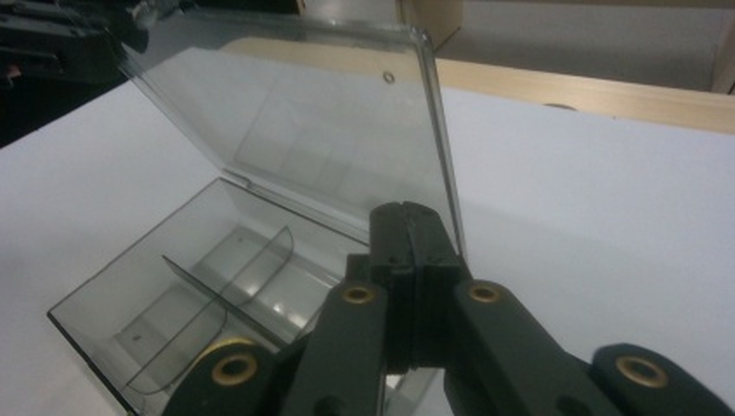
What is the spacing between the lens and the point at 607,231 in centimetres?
23.5

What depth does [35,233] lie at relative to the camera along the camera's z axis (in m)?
0.324

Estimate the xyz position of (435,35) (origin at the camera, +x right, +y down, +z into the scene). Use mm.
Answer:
(344, -863, 1878)

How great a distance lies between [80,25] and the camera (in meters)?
0.172

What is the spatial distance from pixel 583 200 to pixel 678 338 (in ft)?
0.328

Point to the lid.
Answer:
[439,148]

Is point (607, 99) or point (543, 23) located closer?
point (607, 99)

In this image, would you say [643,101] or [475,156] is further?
[643,101]

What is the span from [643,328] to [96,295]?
0.979ft

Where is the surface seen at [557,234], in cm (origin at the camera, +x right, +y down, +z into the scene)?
(12.1, 1.7, 23.9)

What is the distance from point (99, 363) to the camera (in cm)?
18.3

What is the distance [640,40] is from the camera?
1718 mm

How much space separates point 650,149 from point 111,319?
38.8 cm

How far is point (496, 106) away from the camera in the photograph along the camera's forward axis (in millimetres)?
349

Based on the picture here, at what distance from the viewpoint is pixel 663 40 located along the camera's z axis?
1.680m

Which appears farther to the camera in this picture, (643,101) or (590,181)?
(643,101)

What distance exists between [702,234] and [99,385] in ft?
1.198

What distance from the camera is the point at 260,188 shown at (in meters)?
0.246
